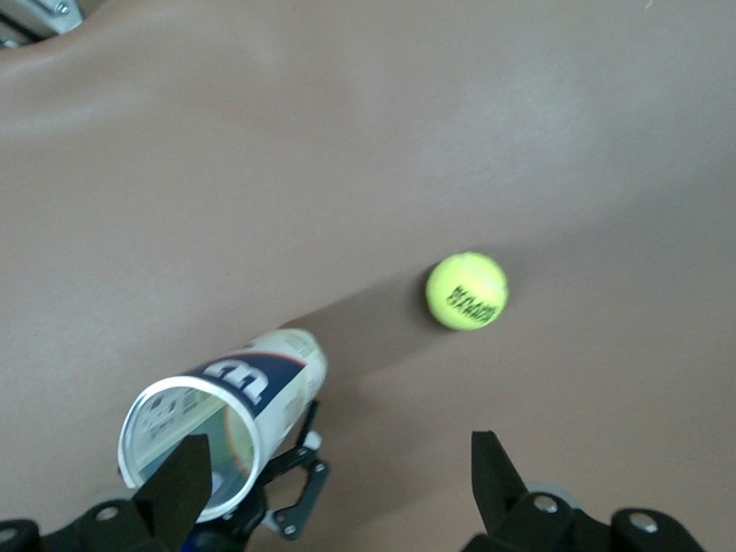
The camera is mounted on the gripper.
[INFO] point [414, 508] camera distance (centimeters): 45.1
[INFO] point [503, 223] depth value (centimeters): 42.6
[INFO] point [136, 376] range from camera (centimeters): 43.8
